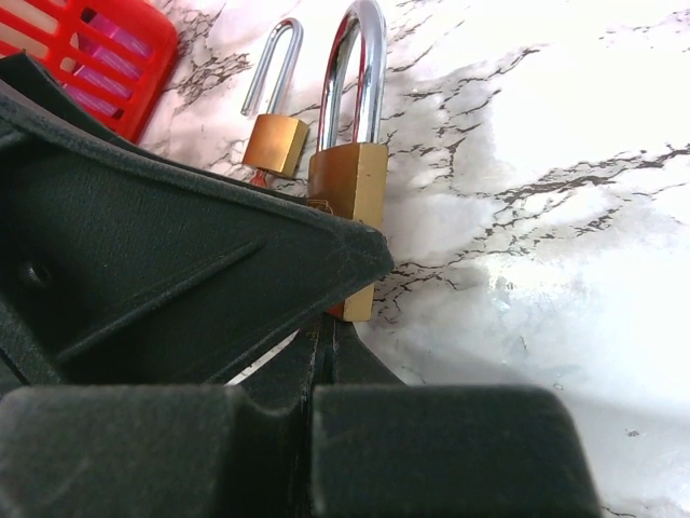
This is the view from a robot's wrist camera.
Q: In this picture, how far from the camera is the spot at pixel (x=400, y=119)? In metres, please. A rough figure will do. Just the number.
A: 0.17
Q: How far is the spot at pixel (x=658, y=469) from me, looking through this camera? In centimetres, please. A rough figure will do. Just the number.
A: 11
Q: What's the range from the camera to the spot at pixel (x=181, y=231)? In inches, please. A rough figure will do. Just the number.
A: 4
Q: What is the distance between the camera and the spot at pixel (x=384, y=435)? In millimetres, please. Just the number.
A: 32
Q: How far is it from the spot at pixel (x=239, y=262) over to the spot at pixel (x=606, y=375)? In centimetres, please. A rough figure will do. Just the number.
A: 11
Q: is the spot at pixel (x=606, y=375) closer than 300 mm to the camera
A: Yes
